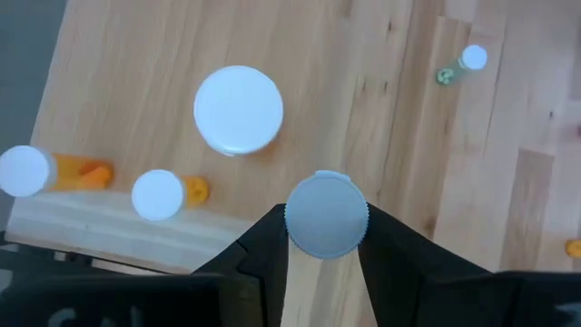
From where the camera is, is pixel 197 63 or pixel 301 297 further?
pixel 301 297

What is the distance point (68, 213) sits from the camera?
210 mm

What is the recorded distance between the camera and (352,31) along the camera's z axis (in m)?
0.37

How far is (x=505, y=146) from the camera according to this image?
14.69 inches

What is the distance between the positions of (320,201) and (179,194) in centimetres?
8.9

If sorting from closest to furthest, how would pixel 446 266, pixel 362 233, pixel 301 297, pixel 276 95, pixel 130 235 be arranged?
1. pixel 446 266
2. pixel 362 233
3. pixel 276 95
4. pixel 130 235
5. pixel 301 297

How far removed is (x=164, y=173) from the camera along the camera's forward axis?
152 millimetres

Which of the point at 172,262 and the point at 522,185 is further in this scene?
the point at 522,185

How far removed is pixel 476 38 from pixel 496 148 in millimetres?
144

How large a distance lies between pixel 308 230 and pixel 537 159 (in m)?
0.42

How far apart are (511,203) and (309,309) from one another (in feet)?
0.95

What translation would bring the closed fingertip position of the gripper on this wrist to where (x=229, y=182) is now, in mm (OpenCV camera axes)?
(-57, -8, 107)

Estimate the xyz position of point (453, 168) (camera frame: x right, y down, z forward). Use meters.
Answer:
(0.203, 0.003, 0.371)

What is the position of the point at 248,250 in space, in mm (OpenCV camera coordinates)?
(-11, 20, 70)

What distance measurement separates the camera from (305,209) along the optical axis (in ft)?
0.31

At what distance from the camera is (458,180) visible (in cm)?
37.0

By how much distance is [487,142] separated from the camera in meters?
0.37

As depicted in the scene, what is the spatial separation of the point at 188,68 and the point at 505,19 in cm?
40.6

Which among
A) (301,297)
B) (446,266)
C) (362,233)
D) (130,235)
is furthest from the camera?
(301,297)

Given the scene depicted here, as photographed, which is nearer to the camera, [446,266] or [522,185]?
[446,266]

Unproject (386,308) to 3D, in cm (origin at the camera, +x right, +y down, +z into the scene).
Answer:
(2.4, 3.7, 7.7)

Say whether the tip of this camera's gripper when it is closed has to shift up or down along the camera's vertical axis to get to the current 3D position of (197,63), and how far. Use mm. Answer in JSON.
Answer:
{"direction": "up", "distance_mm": 96}

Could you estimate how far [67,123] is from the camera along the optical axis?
0.21 metres

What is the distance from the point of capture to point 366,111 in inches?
14.57

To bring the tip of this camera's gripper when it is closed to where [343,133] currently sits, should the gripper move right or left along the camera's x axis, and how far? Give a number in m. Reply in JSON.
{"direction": "right", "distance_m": 0.052}

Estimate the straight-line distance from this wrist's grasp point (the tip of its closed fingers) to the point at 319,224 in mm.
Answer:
16
